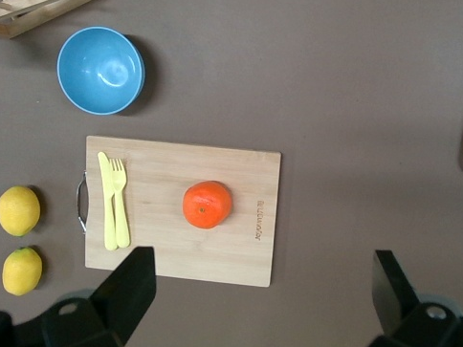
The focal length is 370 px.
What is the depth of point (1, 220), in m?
0.613
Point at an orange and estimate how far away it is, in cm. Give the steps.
Pixel: (207, 200)
Edges: (183, 205), (231, 205)
Apparent size = 231 − 183 = 48 px
Physical size ≈ 7.6 cm
Distance from the camera = focal length × physical size ÷ apparent size = 370 × 7.6 ÷ 48 = 58.6 cm
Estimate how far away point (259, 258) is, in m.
0.638
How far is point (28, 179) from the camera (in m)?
0.647
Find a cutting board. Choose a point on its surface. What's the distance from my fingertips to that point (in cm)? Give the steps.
Where the fingertips would meet: pixel (264, 270), depth ≈ 16.4 cm
Cutting board: pixel (231, 252), depth ≈ 63.9 cm
Forward = object depth − fingertip depth = 63.9 − 16.4 = 47.5 cm
Right of the fingertips ≈ -8.8 cm
Down from the fingertips ≈ 15.0 cm
Straight-line distance = √(forward² + right² + down²) = √(47.5² + (-8.8)² + 15.0²) = 50.6 cm
